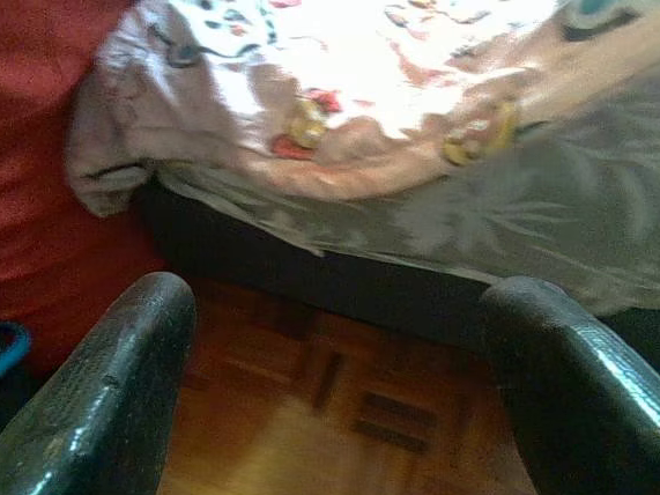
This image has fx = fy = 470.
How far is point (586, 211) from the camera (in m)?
0.495
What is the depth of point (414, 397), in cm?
78.2
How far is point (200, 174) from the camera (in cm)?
64.6
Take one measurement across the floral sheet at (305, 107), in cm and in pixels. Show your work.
Real span ≈ 62.3 cm
Edge pixels: (78, 107), (578, 107)
Span in the image = 578 - 78 = 500 px
